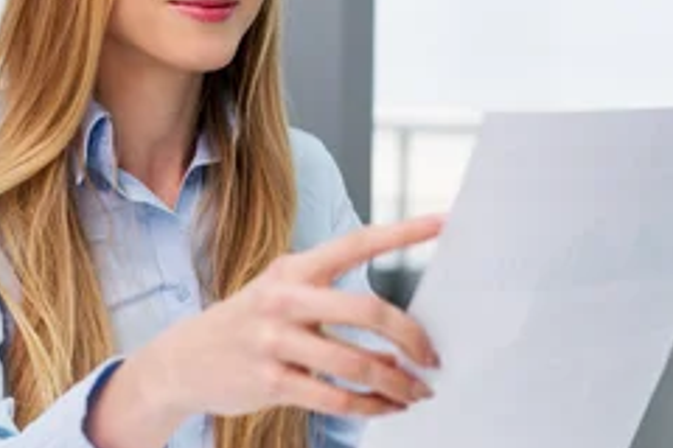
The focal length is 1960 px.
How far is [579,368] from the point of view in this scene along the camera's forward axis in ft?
3.45

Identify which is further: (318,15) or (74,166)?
(318,15)

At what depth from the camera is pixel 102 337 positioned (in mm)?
1533

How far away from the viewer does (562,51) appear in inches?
110

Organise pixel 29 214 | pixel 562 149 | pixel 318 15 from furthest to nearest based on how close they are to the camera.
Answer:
1. pixel 318 15
2. pixel 29 214
3. pixel 562 149

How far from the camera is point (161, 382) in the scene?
110 cm

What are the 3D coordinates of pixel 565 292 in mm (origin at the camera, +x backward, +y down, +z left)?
(-982, 34, -113)

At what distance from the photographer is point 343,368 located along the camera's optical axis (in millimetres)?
958

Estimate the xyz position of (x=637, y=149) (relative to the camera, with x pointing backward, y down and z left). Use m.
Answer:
(-0.95, -0.04, -0.15)

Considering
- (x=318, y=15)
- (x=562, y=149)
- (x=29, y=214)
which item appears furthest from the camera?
(x=318, y=15)

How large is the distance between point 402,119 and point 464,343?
1.66 meters

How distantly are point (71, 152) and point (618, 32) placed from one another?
4.60 ft

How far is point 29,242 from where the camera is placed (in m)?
1.50

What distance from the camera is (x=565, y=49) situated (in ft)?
9.15

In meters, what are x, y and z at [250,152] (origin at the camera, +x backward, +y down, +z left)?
(-1.71, -0.06, 0.07)

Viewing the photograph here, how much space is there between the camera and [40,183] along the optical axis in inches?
60.4

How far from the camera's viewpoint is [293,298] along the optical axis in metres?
0.98

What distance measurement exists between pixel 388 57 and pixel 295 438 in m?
1.06

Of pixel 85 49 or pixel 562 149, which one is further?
pixel 85 49

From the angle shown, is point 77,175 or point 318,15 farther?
point 318,15

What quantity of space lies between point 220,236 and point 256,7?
199 millimetres

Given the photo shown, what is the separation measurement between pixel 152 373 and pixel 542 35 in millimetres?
1746

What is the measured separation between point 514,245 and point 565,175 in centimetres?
4
